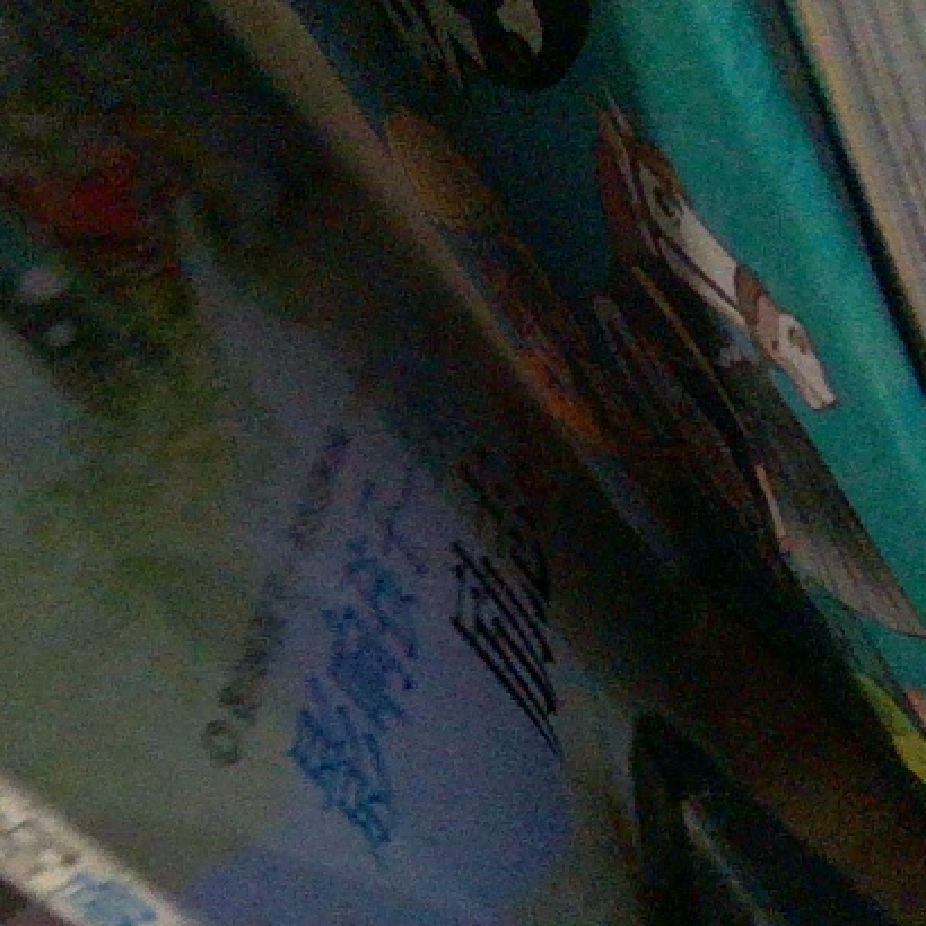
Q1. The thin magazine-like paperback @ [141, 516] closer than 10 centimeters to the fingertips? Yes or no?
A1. yes

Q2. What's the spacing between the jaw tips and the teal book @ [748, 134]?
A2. About 6.6 centimeters straight-line.

